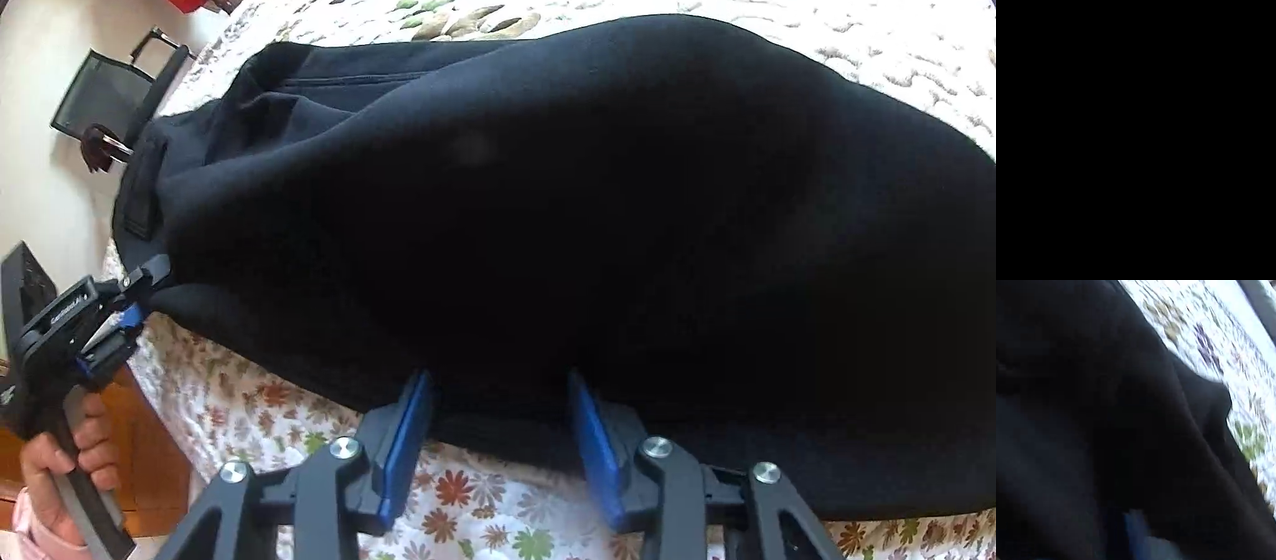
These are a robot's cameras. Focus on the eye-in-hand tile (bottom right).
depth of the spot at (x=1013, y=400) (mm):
115
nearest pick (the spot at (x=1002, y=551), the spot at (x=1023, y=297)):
spot at (x=1002, y=551)
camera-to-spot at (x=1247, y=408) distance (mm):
372
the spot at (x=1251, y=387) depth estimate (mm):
439
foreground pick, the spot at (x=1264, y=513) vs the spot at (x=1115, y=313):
spot at (x=1115, y=313)
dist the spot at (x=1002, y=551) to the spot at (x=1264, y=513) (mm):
257
